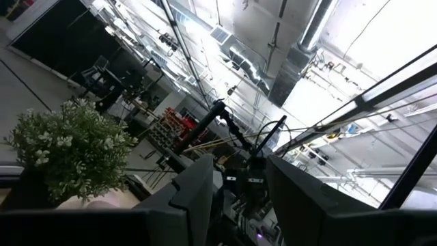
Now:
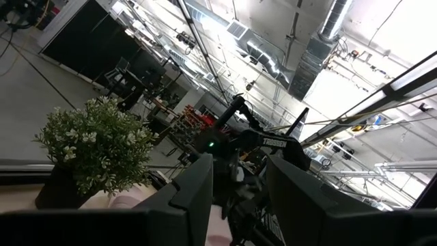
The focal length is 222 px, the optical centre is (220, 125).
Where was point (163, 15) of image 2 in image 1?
[146, 15]
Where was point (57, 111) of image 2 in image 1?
[30, 113]
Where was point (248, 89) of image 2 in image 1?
[229, 94]
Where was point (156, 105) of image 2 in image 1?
[135, 106]
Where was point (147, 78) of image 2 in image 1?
[127, 78]
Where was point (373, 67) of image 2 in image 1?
[346, 78]
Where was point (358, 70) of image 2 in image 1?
[334, 80]
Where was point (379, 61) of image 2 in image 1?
[352, 73]
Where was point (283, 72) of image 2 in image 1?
[263, 78]
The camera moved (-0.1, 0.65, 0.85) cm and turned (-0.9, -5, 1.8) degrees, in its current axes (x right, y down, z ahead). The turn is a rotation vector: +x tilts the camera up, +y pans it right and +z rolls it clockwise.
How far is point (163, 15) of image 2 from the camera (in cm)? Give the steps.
Same point in image 1: (146, 15)
Lens distortion: small
Without the rotation = (146, 15) rotated by (0.9, 5, -1.8) degrees = (163, 16)
Shift in y = 16 - 15 = 1 px, too small to triangulate
Depth by eye ≈ 436.3 cm
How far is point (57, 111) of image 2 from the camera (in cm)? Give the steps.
Same point in image 1: (30, 113)
Lens distortion: small
Without the rotation = (30, 113) rotated by (0.9, 5, -1.8) degrees = (61, 116)
Shift in y = 116 - 111 = 5 px, too small to triangulate
Depth by eye ≈ 36.2 cm
